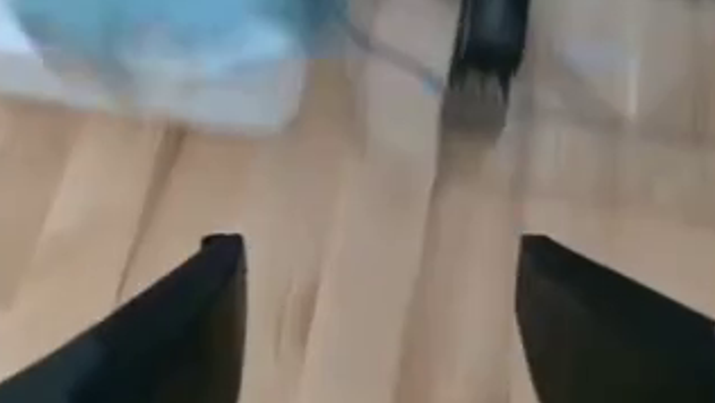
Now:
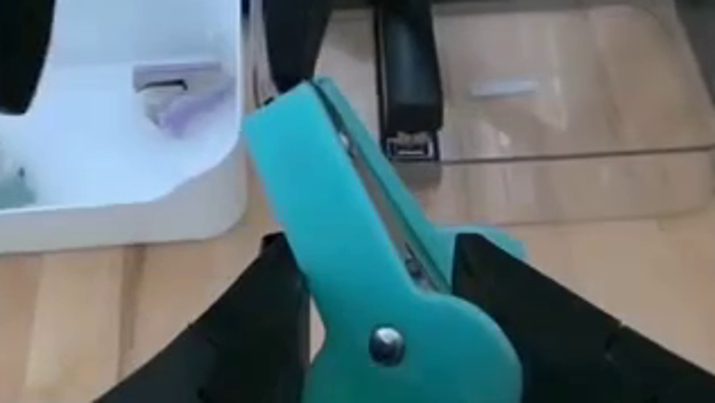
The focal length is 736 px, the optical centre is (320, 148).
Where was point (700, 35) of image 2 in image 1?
out of view
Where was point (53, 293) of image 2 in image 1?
[87, 154]
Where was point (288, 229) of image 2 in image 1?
moved
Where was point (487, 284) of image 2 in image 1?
on the gripper
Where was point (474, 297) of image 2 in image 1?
on the gripper
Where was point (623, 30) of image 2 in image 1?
out of view
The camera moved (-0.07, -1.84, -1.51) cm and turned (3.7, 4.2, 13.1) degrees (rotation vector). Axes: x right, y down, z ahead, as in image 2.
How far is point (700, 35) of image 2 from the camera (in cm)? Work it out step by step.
In image 1: out of view, so can't triangulate
Depth: about 43.7 cm
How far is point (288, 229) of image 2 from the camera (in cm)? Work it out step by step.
In image 1: it moved, so can't triangulate
Depth: about 9.4 cm
